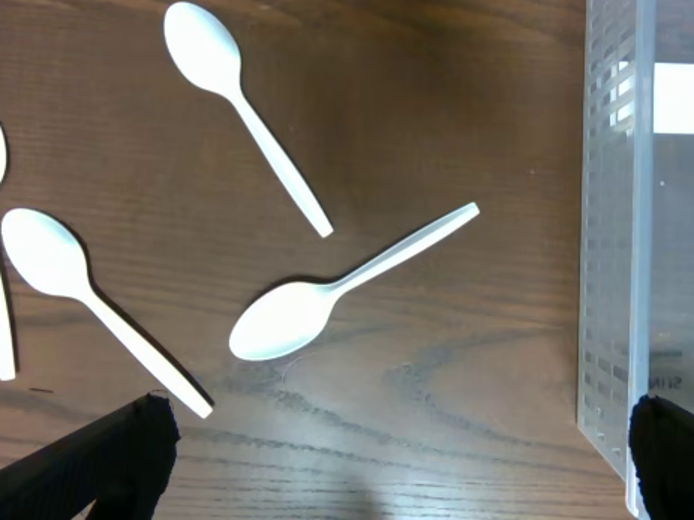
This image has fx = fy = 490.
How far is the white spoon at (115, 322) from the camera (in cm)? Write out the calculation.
Actual size ≈ 16.8 cm
Endpoints: (7, 214), (207, 414)
Apparent size = √((207 − 7)² + (414 − 214)²) = 283 px
Distance = focal length × actual size / apparent size = 490 × 16.8 / 283 = 29.1 cm
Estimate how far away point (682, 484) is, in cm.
8.0
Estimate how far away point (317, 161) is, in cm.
29.8
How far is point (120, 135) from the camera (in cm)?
29.1
